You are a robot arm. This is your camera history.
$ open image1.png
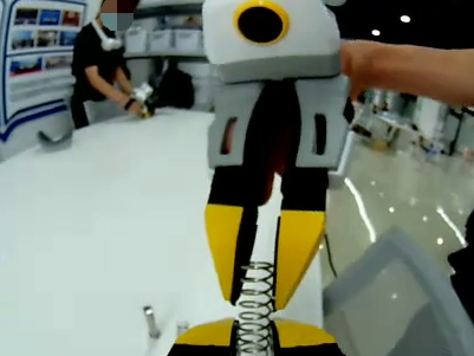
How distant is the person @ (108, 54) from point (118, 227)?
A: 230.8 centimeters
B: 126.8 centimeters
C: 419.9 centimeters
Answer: B: 126.8 centimeters
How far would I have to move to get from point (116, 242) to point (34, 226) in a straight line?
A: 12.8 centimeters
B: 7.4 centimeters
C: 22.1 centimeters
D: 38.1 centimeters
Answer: C: 22.1 centimeters
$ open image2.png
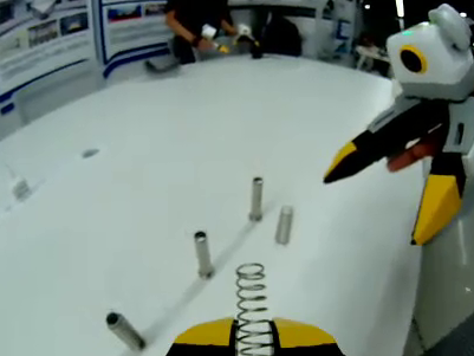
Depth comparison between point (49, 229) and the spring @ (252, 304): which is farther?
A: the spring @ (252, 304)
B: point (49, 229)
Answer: B: point (49, 229)
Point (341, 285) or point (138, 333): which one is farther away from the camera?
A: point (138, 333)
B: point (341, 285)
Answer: B: point (341, 285)
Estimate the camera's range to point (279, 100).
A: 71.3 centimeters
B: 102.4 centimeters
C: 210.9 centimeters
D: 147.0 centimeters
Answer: A: 71.3 centimeters
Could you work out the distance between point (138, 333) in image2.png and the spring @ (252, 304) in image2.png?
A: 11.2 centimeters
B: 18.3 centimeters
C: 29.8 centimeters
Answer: A: 11.2 centimeters
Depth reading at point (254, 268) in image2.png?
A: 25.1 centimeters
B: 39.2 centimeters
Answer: A: 25.1 centimeters
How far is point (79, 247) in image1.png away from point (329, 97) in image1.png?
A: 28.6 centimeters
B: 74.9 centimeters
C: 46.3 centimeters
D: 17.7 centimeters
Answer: C: 46.3 centimeters
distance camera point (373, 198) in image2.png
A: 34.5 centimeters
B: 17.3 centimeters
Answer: A: 34.5 centimeters
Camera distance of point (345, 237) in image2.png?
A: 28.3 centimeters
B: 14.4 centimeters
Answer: A: 28.3 centimeters
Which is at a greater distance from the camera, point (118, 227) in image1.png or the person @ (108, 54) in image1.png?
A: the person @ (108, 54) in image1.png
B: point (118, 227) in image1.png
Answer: A: the person @ (108, 54) in image1.png
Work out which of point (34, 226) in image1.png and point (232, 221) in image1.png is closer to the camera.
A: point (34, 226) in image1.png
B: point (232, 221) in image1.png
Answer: B: point (232, 221) in image1.png
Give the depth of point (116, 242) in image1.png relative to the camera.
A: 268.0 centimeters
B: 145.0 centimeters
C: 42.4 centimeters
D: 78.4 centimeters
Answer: C: 42.4 centimeters
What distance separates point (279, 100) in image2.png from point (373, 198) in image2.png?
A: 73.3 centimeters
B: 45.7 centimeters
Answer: B: 45.7 centimeters
